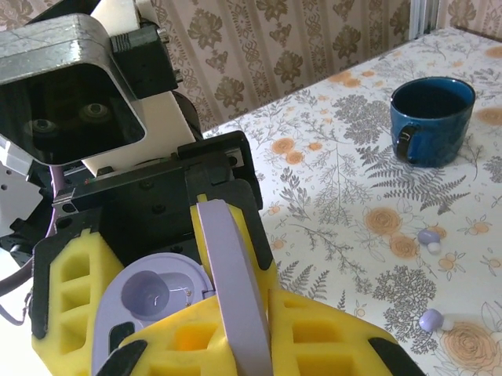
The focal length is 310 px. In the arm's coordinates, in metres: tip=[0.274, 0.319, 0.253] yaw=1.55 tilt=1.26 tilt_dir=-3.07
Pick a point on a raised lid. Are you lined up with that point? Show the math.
Raised lid: pixel (231, 273)
Where the gripper would land if it went straight down: (257, 304)
Error right in the picture ≈ 0.001 m
Error up in the picture ≈ -0.005 m (measured parallel to the ground, though from here the point appears above the landing spot)
Picture right, in the arm's axes = (cos(yaw), sin(yaw)) = (cos(1.55), sin(1.55)) = (0.021, 1.000)
Picture up, in the arm's axes = (-sin(yaw), cos(yaw)) = (-1.000, 0.021)
Move = error right × picture right + error up × picture up = 0.001 × (0.021, 1.000) + (-0.005) × (-1.000, 0.021) = (0.005, 0.001) m
New position = tip + move = (0.274, 0.319) + (0.005, 0.001) = (0.279, 0.320) m
Length of the move = √(0.005² + 0.001²) = 0.005 m
Lined up (within 0.02 m)? 0.005 < 0.02, so yes
